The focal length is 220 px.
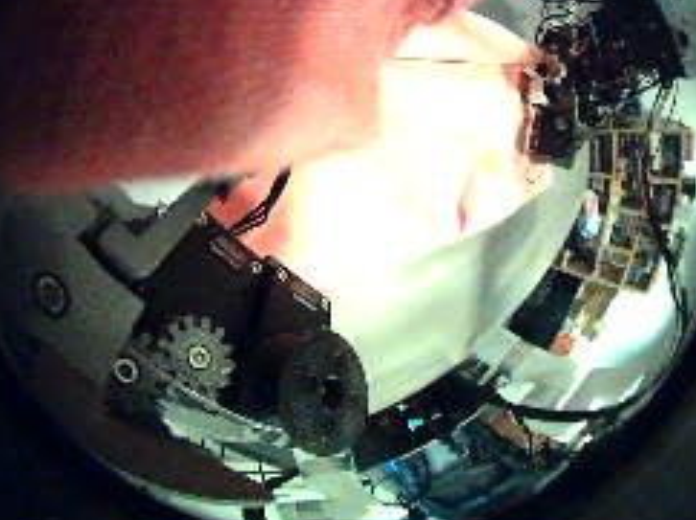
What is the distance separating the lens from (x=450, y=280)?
10.36 inches

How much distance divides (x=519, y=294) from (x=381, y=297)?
362 mm

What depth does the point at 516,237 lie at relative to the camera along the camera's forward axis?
0.301m

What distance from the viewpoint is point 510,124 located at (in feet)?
0.633

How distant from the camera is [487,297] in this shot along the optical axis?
0.331 metres

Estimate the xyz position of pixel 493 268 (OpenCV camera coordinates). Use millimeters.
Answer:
(209, 31, 302)

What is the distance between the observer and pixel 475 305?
12.77 inches

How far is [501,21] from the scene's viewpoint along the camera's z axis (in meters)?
0.128

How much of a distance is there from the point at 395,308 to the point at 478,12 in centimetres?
36.5

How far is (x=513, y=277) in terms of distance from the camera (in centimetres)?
35.2

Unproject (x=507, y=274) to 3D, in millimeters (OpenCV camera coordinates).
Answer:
(261, 50, 335)

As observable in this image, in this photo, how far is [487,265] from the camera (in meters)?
0.291

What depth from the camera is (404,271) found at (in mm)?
224

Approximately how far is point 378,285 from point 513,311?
398 mm

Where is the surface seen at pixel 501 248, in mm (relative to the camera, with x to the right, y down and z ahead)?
(222, 4, 292)

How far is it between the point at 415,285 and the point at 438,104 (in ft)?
0.593

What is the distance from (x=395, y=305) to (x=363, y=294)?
0.046 metres

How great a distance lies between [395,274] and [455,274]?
0.094m
